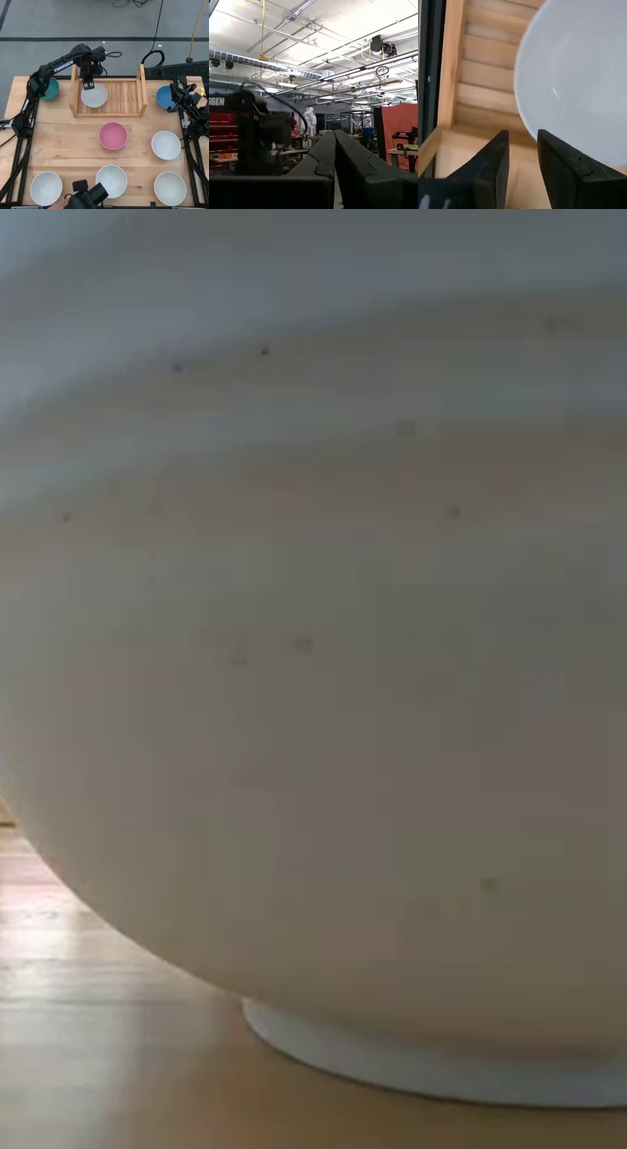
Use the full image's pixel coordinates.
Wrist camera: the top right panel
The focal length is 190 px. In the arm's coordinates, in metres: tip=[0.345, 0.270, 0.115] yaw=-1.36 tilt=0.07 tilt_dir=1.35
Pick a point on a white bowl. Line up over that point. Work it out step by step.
White bowl: pixel (613, 76)
Going straight down, the gripper lands at: (525, 91)
Error right in the picture ≈ 0.096 m
Error up in the picture ≈ 0.019 m
Picture right, in the arm's axes = (cos(yaw), sin(yaw)) = (cos(-1.36), sin(-1.36)) = (0.209, -0.978)
Picture up, in the arm's axes = (-sin(yaw), cos(yaw)) = (0.978, 0.209)
Move = error right × picture right + error up × picture up = 0.096 × (0.209, -0.978) + 0.019 × (0.978, 0.209) = (0.039, -0.090) m
Goal = tip + move = (0.345, 0.270) + (0.039, -0.090) = (0.384, 0.180) m
Length of the move = √(0.039² + (-0.090)²) = 0.098 m
Lined up to begin with (within 0.02 m)? 0.098 ≥ 0.02, so no
